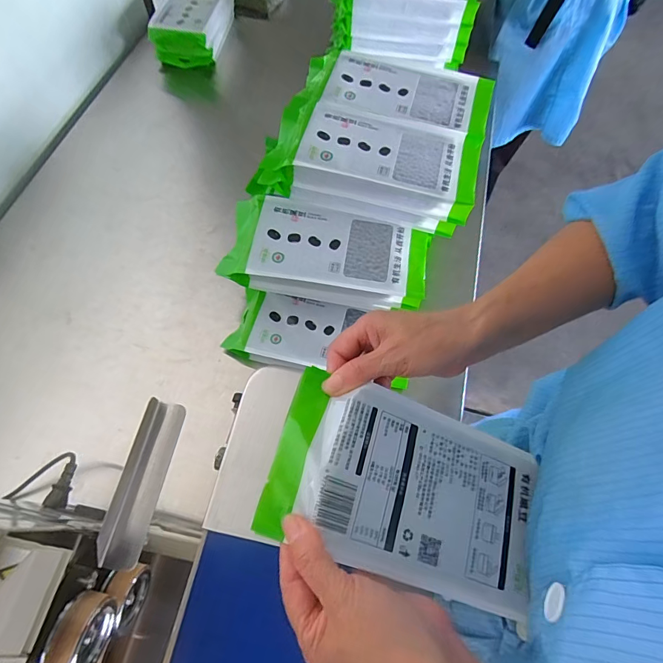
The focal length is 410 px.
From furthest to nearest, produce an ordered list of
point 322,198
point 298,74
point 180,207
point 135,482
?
1. point 298,74
2. point 180,207
3. point 322,198
4. point 135,482

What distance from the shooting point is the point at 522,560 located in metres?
0.314

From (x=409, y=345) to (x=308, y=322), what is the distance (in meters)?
0.298

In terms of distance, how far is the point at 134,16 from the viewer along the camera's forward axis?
940 millimetres

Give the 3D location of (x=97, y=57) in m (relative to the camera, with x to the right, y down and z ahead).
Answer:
(-0.486, -0.568, 0.842)

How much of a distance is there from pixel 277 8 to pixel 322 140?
0.799 meters

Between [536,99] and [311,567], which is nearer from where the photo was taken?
[311,567]

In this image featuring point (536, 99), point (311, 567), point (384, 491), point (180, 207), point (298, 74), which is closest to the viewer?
point (311, 567)

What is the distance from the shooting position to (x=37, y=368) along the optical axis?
1.919 ft

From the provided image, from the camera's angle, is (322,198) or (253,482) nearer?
(253,482)

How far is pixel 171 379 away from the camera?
576 millimetres

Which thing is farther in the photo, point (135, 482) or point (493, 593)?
point (135, 482)

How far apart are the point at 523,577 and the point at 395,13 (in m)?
0.917

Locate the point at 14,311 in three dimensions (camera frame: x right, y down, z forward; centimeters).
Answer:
(-49.0, -3.0, 62.8)

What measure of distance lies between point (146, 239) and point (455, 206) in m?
0.496

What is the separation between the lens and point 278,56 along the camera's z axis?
924 millimetres

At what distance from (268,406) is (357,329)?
0.134 m

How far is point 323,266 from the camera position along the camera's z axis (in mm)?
519

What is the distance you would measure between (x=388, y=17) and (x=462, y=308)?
750 millimetres

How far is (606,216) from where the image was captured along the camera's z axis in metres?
0.314

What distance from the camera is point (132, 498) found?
345 mm

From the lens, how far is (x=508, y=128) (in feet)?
3.948

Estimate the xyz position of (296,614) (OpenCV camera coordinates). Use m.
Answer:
(-0.021, 0.173, 0.249)
